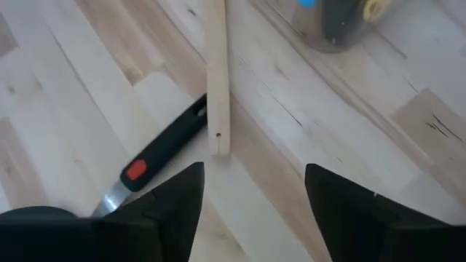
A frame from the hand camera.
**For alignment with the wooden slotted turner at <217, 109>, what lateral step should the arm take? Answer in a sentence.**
I need to move sideways to line up with the wooden slotted turner at <217, 109>, and the move is 25 mm to the left.

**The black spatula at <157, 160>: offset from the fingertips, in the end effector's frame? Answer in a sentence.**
In the gripper's frame, the offset from the fingertips to the black spatula at <157, 160> is 81 mm to the left, 46 mm down and 100 mm forward.

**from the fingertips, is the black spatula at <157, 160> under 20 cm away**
Yes

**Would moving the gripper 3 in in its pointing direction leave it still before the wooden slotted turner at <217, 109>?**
Yes

